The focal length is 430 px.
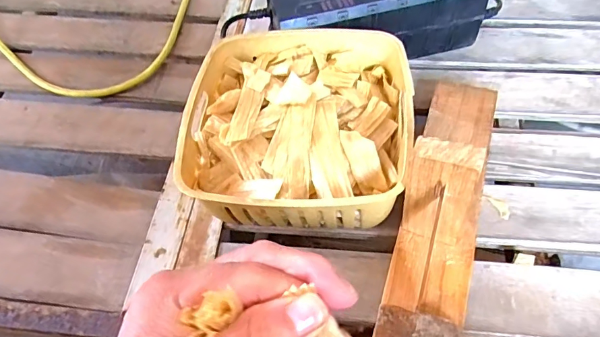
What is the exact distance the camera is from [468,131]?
394 mm

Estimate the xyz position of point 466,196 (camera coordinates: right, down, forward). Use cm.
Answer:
(10.7, 1.8, 27.8)

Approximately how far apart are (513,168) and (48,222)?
0.440 meters

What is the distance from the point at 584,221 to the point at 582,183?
0.131ft

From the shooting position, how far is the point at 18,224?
1.334 ft

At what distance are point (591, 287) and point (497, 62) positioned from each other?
252 mm

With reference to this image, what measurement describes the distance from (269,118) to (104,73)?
0.260 m

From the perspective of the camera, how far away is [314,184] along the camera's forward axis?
0.331 m

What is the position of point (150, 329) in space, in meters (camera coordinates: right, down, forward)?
(-0.060, 0.065, 0.173)

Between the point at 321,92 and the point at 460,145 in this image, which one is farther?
the point at 321,92

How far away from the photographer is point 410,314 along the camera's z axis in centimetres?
30.0

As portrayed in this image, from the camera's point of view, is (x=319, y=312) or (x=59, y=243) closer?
(x=319, y=312)

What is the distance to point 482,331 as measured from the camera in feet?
1.048

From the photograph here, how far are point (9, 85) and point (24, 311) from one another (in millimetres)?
287

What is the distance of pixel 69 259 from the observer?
15.05 inches

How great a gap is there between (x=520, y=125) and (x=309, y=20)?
236 mm

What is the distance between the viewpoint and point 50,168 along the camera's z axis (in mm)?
882

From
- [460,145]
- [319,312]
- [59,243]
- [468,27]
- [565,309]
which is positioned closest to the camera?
[319,312]

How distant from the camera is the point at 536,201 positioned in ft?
1.227

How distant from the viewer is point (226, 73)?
0.419 m

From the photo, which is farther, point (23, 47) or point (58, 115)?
point (23, 47)

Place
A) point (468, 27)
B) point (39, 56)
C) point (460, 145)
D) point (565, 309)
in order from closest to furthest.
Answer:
point (460, 145), point (565, 309), point (468, 27), point (39, 56)

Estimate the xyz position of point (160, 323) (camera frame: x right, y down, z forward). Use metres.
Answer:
(-0.056, 0.062, 0.173)
